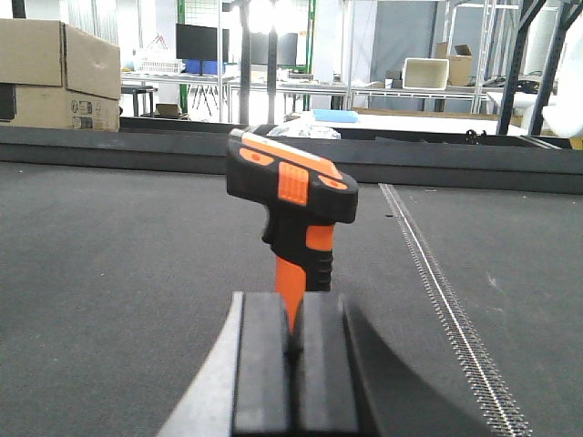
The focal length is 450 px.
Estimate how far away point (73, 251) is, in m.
0.568
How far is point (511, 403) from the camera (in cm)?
34.2
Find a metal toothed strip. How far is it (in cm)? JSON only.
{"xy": [505, 419], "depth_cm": 32.7}
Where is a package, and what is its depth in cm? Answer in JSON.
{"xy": [59, 72], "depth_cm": 94.6}
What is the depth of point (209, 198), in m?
0.797
